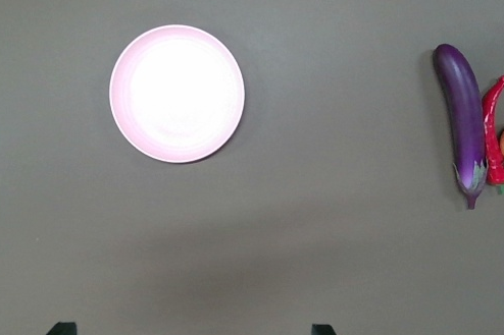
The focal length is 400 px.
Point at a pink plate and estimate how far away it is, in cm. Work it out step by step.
Pixel: (178, 87)
Opposite edges: (128, 45), (224, 141)
Span in the image = √((224 - 128)² + (141 - 45)²) = 136 px
Real span ≈ 19.7 cm
Depth = focal length · real span / span in the image = 400 · 19.7 / 136 = 57.9 cm
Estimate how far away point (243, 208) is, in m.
0.62
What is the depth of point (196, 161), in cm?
61.5
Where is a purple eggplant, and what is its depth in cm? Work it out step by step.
Pixel: (454, 71)
Opposite edges: (450, 45), (480, 193)
Span in the image = √((480 - 450)² + (193 - 45)²) = 151 px
Real span ≈ 22.0 cm
Depth = focal length · real span / span in the image = 400 · 22.0 / 151 = 58.3 cm
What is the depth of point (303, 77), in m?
0.59
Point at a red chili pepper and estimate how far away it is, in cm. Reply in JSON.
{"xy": [497, 168], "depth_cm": 57.6}
